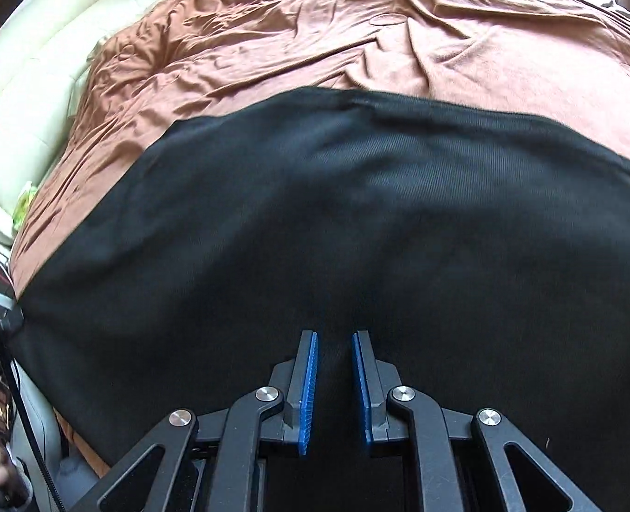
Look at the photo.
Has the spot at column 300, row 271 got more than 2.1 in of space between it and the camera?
yes

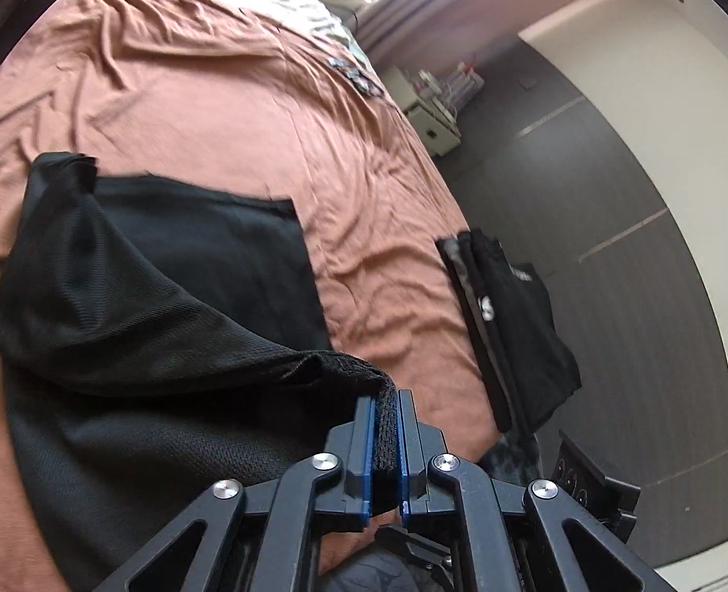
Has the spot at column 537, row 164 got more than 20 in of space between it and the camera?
yes

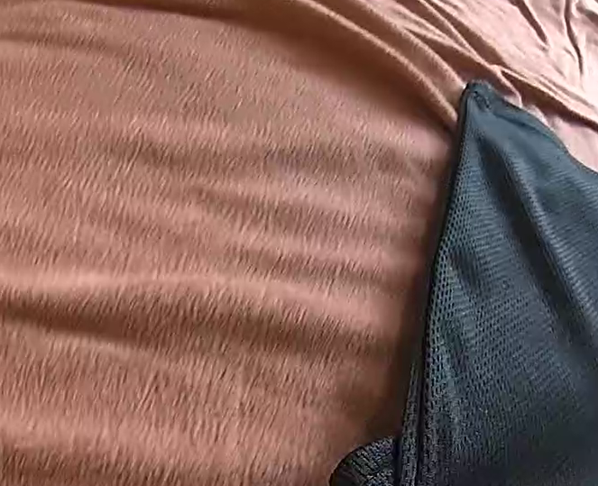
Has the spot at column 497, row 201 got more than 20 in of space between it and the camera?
no

